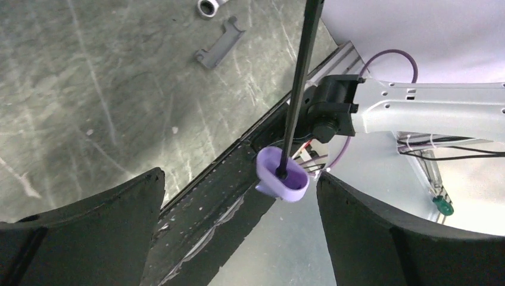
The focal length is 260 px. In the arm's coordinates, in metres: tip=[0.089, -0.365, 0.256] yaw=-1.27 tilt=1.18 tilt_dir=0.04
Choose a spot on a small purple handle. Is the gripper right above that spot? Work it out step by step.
Small purple handle: pixel (284, 190)
Spot straight below the gripper: (152, 189)
Gap right in the image ≈ 0.061 m
Gap up in the image ≈ -0.005 m
Image right, in the arm's axes = (cos(yaw), sin(yaw)) = (cos(-1.27), sin(-1.27)) = (0.296, -0.955)
Image up, in the arm's axes = (-sin(yaw), cos(yaw)) = (0.955, 0.296)
Move = gap right × image right + gap up × image up = 0.061 × (0.296, -0.955) + (-0.005) × (0.955, 0.296) = (0.013, -0.060) m
Target = tip + move = (0.089, -0.365) + (0.013, -0.060) = (0.102, -0.425) m
Length of the move = √(0.013² + (-0.060)²) = 0.061 m
Lined up (within 0.02 m)? 0.061 ≥ 0.02, so no
